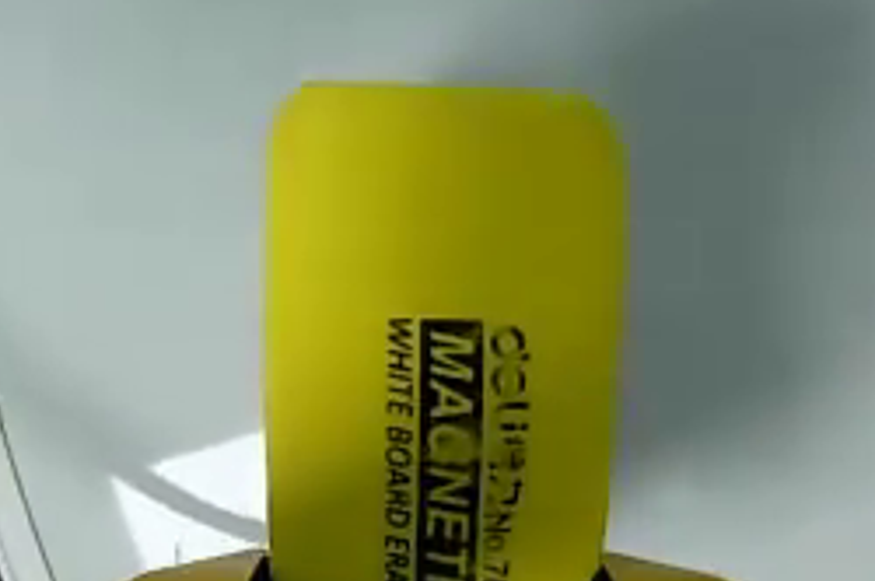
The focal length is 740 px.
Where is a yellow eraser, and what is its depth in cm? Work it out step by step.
Location: (439, 218)
Edge pixels: (267, 437), (610, 437)
Size in pixels = 610 - 267 = 343 px
Real size ≈ 4.3 cm
Depth = focal length × real size / size in pixels = 740 × 4.3 / 343 = 9.3 cm
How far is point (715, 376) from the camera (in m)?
0.171
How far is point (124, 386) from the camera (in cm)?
17.1
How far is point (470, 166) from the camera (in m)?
0.091
